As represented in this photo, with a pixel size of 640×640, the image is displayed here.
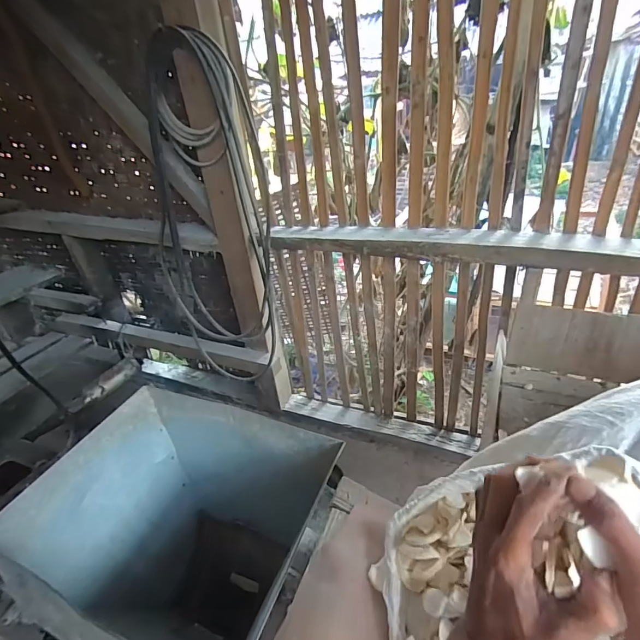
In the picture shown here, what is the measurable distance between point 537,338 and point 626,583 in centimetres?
69.7

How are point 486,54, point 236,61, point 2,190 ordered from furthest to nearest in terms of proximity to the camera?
point 2,190 → point 236,61 → point 486,54

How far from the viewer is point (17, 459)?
3.699ft

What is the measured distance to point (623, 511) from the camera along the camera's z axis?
0.939ft

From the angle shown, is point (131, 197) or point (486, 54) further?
point (131, 197)

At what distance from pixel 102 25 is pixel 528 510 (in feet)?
4.378

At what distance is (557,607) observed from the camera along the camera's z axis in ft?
0.929

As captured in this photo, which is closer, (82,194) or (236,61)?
(236,61)

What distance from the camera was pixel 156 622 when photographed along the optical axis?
0.459 m

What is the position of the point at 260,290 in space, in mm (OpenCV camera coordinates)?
(-164, -80, 1127)

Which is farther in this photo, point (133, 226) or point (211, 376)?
point (211, 376)

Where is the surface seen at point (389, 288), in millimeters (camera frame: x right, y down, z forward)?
(185, -85, 1093)

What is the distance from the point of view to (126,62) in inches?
41.39

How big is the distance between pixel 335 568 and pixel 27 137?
158.2 cm

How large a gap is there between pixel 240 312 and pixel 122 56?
72.5 cm

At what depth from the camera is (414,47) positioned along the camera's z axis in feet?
2.622

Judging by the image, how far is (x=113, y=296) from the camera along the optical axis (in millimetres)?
1549

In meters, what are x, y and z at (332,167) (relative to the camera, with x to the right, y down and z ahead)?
(0.029, -0.362, 0.978)

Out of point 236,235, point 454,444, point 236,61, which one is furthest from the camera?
point 454,444

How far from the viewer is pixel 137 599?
1.568 feet

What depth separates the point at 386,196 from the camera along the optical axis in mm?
995

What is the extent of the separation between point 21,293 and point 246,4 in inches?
53.02

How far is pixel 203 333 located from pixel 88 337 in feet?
3.104
